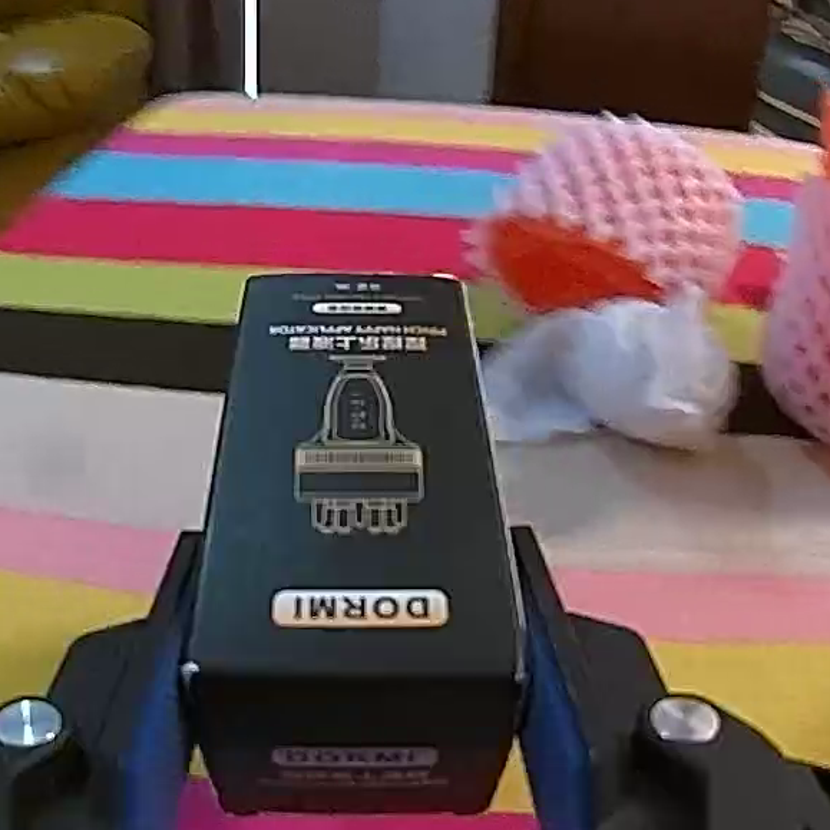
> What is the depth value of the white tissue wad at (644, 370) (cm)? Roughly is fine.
22
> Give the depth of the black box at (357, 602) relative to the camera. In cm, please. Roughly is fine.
10
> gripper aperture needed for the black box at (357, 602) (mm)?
38
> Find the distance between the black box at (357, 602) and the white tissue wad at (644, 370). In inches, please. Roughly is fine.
6
